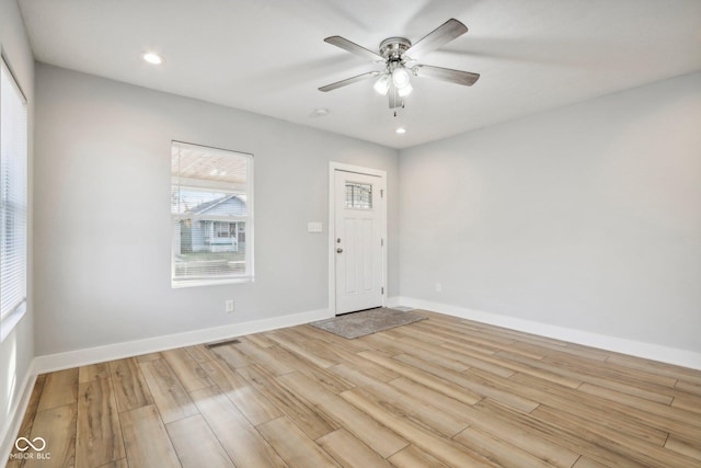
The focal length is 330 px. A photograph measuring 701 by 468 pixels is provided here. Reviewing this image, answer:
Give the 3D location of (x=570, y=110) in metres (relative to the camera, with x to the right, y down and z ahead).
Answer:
(2.39, -1.35, 3.60)

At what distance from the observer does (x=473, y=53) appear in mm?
2590

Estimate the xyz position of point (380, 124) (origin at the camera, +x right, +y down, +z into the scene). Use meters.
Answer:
(0.39, -1.40, 4.24)

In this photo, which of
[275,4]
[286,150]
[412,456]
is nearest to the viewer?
[412,456]

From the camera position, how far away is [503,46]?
2494mm

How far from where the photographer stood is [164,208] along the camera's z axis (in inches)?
129

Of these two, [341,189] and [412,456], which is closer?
[412,456]

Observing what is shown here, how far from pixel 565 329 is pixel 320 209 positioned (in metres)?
3.21

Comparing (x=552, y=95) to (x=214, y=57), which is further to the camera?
(x=552, y=95)

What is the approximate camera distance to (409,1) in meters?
2.04

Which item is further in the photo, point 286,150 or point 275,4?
point 286,150

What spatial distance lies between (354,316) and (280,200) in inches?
74.1

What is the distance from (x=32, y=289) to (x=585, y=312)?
5.12m

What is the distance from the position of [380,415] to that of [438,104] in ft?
10.0

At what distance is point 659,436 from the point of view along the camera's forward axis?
1921 millimetres

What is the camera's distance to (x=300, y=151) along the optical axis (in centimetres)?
429

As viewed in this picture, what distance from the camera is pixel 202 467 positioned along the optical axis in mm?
1641

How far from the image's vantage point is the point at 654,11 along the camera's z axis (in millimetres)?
2102

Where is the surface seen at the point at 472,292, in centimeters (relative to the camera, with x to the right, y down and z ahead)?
(167, 79, 453)

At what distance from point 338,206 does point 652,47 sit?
11.2 feet

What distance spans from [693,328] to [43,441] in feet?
15.9

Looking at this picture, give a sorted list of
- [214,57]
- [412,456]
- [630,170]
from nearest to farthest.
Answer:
1. [412,456]
2. [214,57]
3. [630,170]

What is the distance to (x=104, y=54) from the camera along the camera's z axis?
8.60 feet
